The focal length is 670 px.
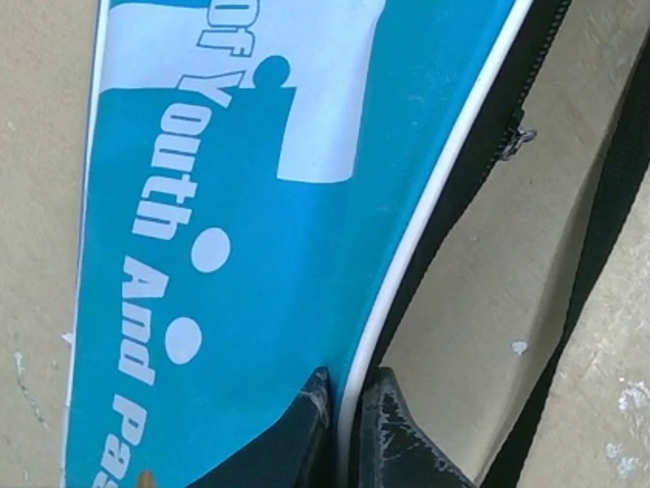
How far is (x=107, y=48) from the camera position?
8.59 inches

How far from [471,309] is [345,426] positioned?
137 mm

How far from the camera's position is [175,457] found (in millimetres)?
170

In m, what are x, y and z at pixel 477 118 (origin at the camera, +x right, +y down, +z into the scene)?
(0.030, -0.025, 0.130)

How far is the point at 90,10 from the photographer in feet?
0.84

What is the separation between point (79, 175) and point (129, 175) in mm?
67

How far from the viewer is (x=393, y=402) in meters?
0.12

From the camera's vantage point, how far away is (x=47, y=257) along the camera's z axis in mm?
255

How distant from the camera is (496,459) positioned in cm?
23.5

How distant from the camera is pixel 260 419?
15.4 centimetres

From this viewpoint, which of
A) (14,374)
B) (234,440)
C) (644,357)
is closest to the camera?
(234,440)

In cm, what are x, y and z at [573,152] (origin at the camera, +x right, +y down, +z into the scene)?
(9.0, -3.3, 23.5)

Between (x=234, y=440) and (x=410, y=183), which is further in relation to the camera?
(x=234, y=440)

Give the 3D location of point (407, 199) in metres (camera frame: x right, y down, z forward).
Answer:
(0.017, -0.009, 0.135)

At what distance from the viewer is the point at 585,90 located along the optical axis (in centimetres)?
23.5

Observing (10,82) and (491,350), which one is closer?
(491,350)

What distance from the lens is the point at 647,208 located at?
0.760 feet

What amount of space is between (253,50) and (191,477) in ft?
0.37

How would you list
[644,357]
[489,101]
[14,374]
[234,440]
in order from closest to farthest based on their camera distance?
1. [489,101]
2. [234,440]
3. [644,357]
4. [14,374]

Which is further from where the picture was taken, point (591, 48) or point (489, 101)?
point (591, 48)

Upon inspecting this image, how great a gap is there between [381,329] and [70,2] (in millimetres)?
197

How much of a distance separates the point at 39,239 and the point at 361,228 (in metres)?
0.16

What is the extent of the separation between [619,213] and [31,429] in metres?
0.23
